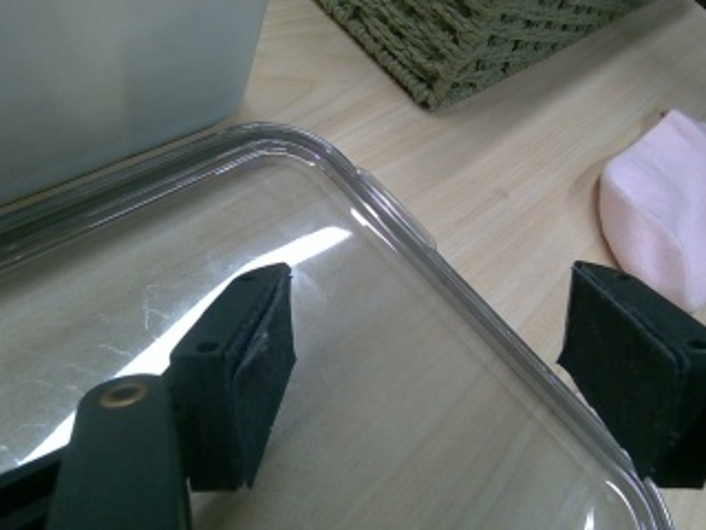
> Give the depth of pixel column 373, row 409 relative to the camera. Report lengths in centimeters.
14.0 centimeters
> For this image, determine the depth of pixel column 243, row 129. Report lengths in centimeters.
17.3 centimeters
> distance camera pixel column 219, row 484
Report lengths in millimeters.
70 millimeters
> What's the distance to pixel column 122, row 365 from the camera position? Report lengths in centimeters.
12.6 centimeters
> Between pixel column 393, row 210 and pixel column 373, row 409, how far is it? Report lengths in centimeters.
7.4 centimeters
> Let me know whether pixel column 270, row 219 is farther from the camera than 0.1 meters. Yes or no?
yes
